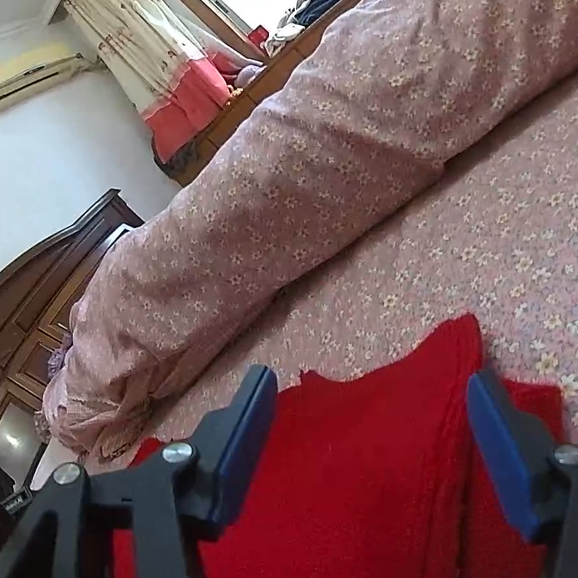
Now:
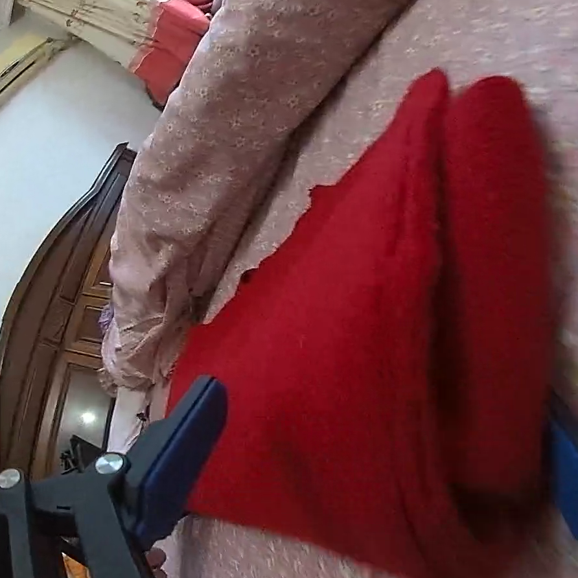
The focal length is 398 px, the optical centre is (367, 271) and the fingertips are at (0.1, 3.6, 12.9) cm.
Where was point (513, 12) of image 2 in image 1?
[562, 262]
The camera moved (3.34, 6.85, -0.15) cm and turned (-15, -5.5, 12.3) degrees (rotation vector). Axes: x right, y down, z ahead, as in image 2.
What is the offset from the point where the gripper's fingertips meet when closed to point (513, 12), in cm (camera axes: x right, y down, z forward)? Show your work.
Match in image 1: (562, 262)
Lens distortion: too large to triangulate
Depth ≈ 18.0 cm
Right of the camera ≈ 8.4 cm
Down from the camera ≈ -14.8 cm
Offset = (right, down, depth) - fingertips = (8.4, -14.8, 18.0) - (0.1, 3.6, 12.9) = (8.3, -18.4, 5.1) cm
Is that point where the fingertips would close? no
